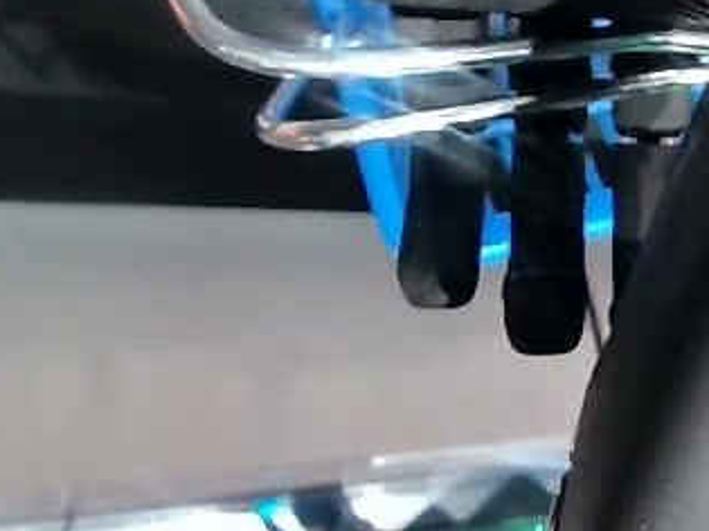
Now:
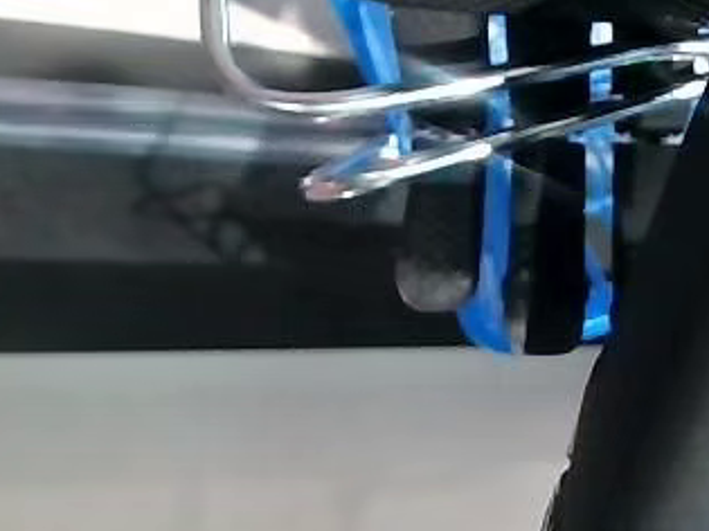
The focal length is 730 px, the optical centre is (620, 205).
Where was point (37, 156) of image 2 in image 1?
out of view
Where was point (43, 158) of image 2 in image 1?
out of view
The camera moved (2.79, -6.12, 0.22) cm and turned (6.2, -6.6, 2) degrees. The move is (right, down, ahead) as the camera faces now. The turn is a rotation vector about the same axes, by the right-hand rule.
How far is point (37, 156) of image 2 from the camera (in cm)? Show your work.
Same point in image 1: out of view, so can't triangulate
Estimated depth ≈ 57.0 cm
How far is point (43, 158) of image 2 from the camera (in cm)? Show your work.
Same point in image 1: out of view, so can't triangulate
Estimated depth ≈ 57.2 cm
